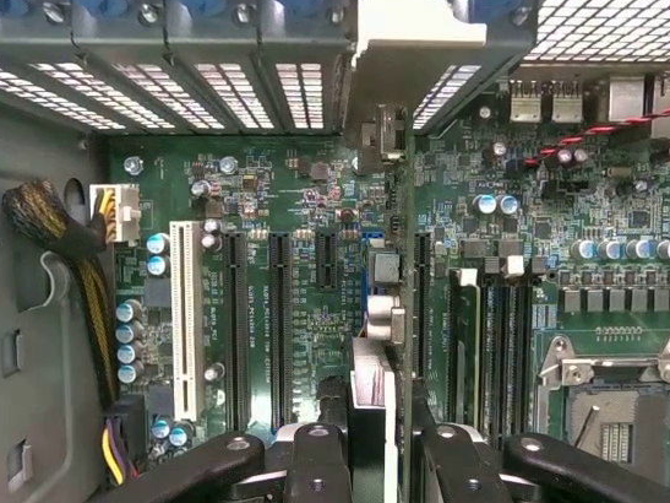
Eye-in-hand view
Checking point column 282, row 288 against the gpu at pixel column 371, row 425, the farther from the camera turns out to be point column 282, row 288.
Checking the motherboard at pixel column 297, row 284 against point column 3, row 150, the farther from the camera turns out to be the motherboard at pixel column 297, row 284.
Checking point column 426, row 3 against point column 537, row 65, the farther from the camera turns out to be point column 537, row 65.
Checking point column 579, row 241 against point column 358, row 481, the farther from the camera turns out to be point column 579, row 241.
